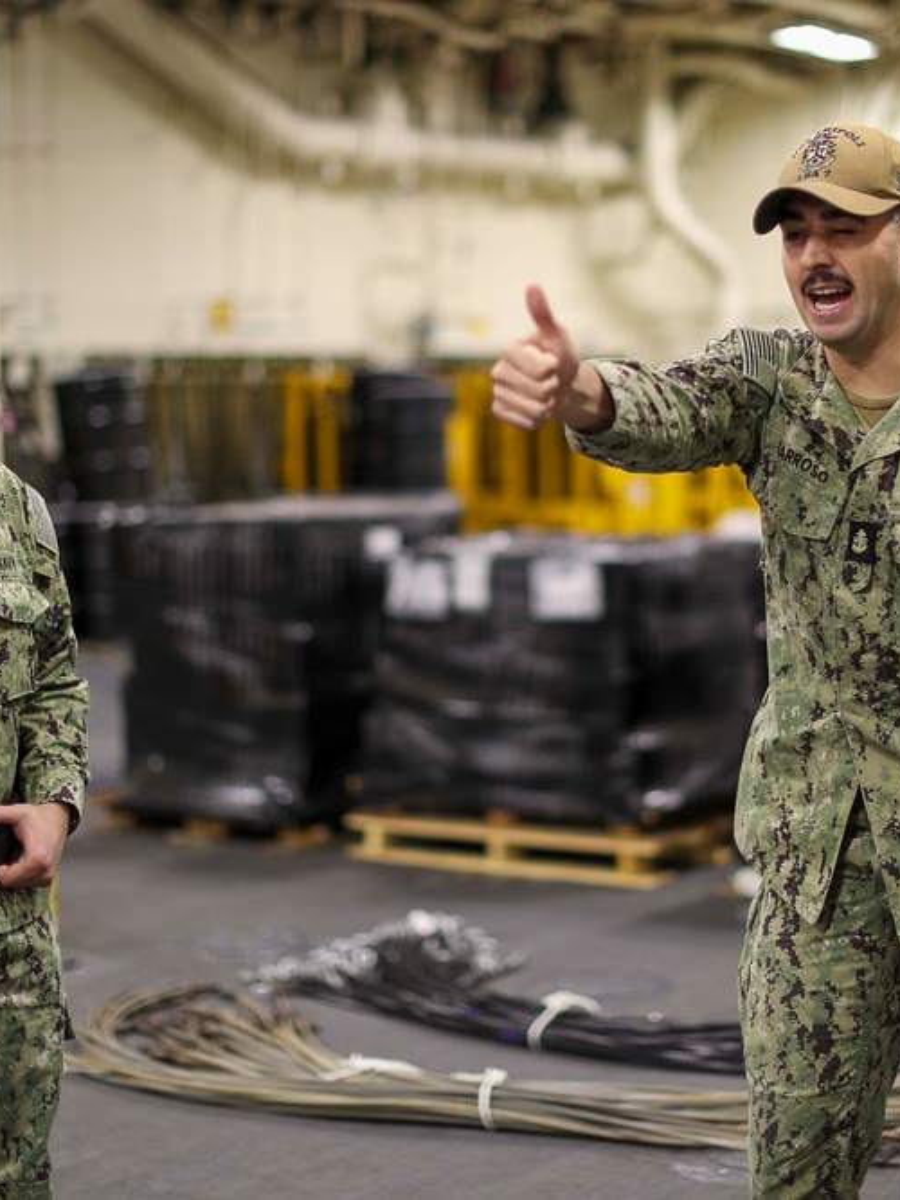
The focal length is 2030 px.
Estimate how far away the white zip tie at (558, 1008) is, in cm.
644.7
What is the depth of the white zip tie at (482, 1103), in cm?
557.8
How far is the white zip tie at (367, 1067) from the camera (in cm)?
592.2
